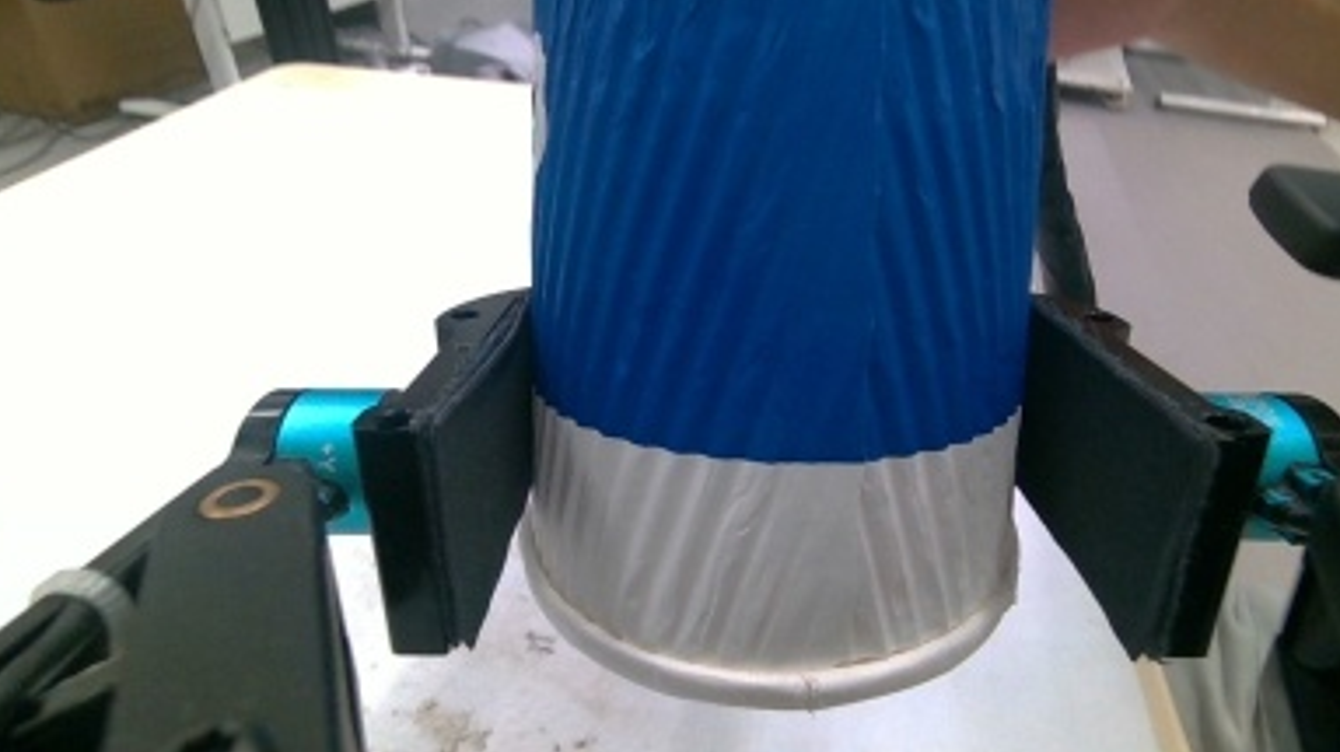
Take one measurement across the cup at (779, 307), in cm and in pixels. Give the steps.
Real size ~ 5.6 cm
Opposite edges: (535, 302), (1028, 314)
Apparent size = sqrt((1028 - 535)**2 + (314 - 302)**2) = 493 px
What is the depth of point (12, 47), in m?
1.94
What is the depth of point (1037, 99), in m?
0.08
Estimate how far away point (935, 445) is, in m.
0.08
